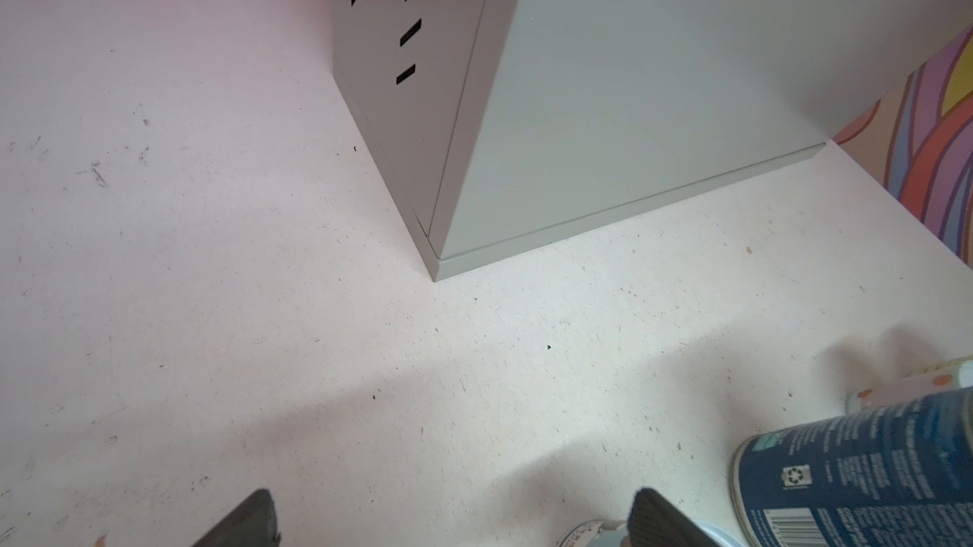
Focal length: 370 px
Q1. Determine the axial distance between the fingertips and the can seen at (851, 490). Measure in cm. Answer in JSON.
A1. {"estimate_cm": 5.2}

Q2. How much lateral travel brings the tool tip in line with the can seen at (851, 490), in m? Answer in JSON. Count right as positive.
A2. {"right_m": 0.186}

